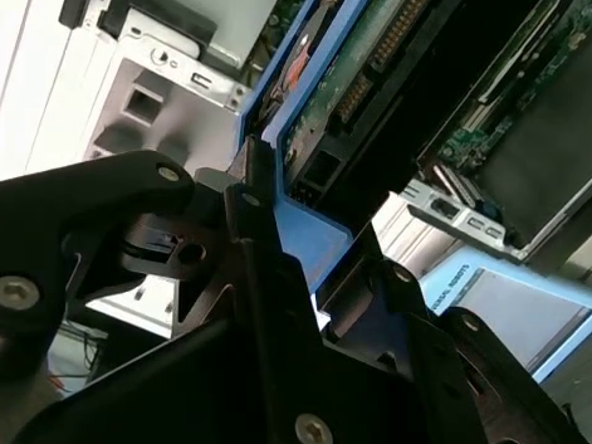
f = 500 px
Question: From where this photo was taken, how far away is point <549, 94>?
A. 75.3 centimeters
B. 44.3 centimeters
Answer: B. 44.3 centimeters

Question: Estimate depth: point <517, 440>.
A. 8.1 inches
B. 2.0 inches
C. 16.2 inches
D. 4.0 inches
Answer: D. 4.0 inches

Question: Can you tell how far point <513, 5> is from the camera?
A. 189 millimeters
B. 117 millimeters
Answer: B. 117 millimeters

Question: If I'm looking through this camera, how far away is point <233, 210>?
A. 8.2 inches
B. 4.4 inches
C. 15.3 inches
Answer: B. 4.4 inches

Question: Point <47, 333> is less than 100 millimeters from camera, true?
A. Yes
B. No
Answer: A. Yes

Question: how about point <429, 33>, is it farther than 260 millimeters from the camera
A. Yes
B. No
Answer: B. No

